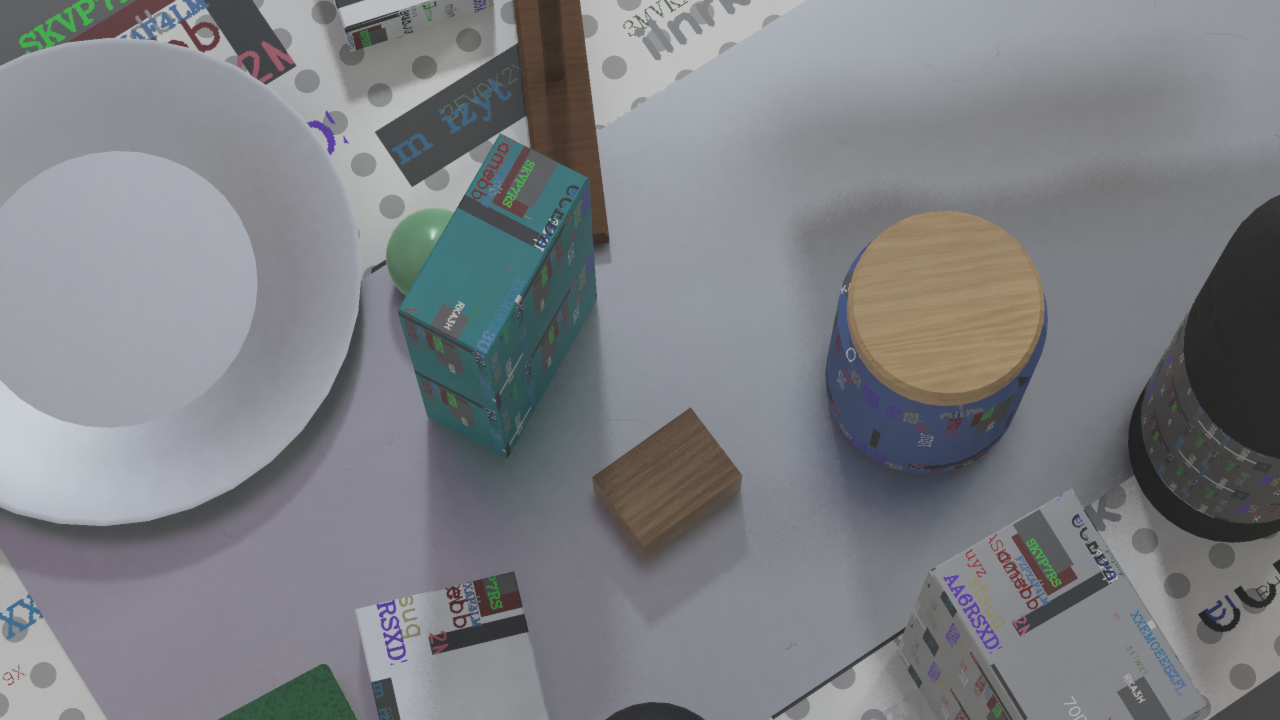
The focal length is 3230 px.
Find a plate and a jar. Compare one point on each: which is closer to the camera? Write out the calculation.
Plate: pixel (159, 279), depth ≈ 143.6 cm
Jar: pixel (935, 341), depth ≈ 130.0 cm
Comparison: 130.0 < 143.6
Closer: jar
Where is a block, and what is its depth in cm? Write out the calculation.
Location: (667, 483)
Edge pixels: (615, 520), (719, 445)
Apparent size = √((719 − 615)² + (520 − 445)²) = 128 px
Physical size ≈ 5.5 cm
Distance = focal length × physical size ÷ apparent size = 3230 × 5.5 ÷ 128 = 138.8 cm
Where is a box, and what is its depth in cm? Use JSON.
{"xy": [502, 295], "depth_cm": 125.7}
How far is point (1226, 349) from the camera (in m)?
1.195
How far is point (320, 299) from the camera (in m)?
1.421
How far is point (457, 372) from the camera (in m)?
1.305
